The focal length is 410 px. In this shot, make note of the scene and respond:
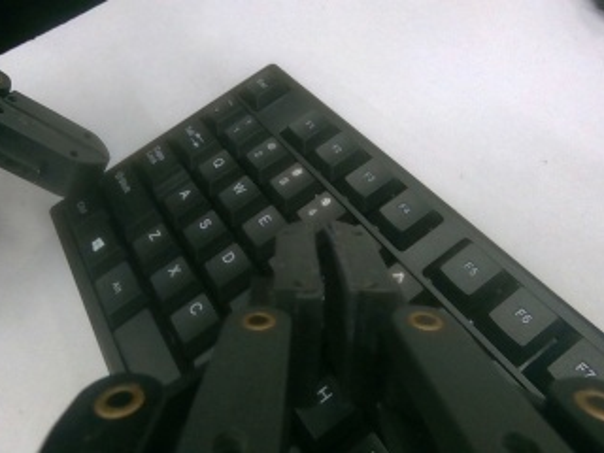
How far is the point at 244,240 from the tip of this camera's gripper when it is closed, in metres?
0.05

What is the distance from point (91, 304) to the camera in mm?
152

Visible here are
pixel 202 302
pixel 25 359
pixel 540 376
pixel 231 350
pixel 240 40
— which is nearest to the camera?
pixel 231 350

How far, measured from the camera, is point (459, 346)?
0.206 feet

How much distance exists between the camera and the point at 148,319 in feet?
0.46

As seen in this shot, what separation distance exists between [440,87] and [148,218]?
0.15m

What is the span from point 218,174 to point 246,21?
145mm

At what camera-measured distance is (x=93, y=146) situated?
0.550 feet

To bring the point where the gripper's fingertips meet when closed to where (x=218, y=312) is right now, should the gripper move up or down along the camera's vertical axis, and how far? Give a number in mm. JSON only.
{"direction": "down", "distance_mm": 23}

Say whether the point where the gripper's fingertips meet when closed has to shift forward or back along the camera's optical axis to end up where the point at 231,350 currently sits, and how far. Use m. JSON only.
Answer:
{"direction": "back", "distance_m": 0.052}

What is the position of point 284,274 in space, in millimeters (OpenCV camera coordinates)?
(-4, 9, 79)

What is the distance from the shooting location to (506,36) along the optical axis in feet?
0.70

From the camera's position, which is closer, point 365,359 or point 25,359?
point 365,359

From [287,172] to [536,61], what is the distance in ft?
0.45

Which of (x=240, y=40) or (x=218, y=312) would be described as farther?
(x=240, y=40)

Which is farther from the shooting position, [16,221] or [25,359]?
[16,221]

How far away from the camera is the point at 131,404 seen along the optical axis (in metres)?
0.05

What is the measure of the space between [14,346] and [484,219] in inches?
7.73

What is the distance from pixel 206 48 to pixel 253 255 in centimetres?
16.6

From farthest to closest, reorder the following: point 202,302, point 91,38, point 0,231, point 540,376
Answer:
point 91,38 → point 0,231 → point 202,302 → point 540,376

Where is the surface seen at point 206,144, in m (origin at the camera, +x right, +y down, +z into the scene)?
(-0.042, -0.036, 0.178)

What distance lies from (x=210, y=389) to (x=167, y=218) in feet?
0.40

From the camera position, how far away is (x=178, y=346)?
13.7cm

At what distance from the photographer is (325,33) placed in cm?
24.0

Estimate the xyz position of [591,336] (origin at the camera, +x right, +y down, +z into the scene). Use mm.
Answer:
(78, 30, 114)

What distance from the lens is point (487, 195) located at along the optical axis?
16.7 centimetres

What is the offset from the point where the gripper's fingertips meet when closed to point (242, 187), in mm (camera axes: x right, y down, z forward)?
(-27, -22, 48)
